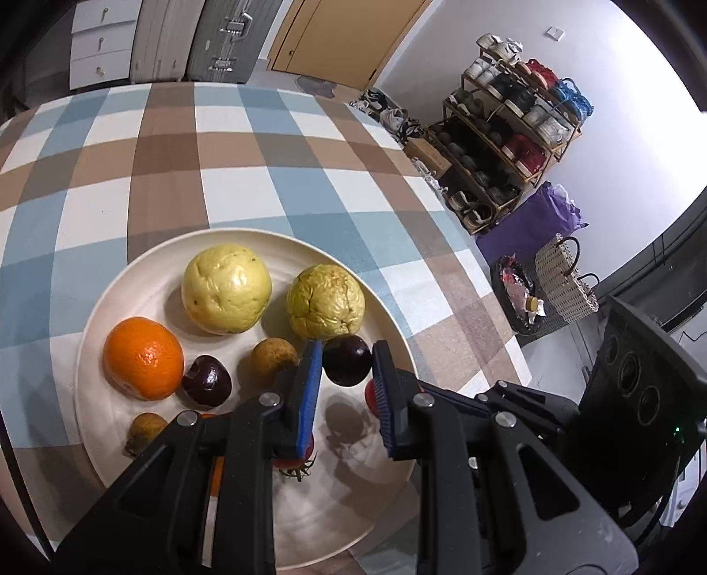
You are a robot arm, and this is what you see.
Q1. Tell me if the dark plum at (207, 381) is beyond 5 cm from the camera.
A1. Yes.

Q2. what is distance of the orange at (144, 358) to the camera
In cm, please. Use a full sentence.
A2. From the viewpoint of this photo, the orange at (144, 358) is 8.7 cm away.

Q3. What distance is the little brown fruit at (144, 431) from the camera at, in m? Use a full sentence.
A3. The distance from the camera to the little brown fruit at (144, 431) is 0.083 m.

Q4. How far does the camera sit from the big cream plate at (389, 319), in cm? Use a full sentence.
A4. The range from the camera to the big cream plate at (389, 319) is 17.6 cm.

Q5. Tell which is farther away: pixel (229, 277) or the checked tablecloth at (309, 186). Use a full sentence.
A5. When pixel (229, 277) and the checked tablecloth at (309, 186) are compared by camera distance, the farther is the checked tablecloth at (309, 186).

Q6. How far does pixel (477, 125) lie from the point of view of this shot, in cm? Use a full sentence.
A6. From the viewpoint of this photo, pixel (477, 125) is 119.7 cm away.

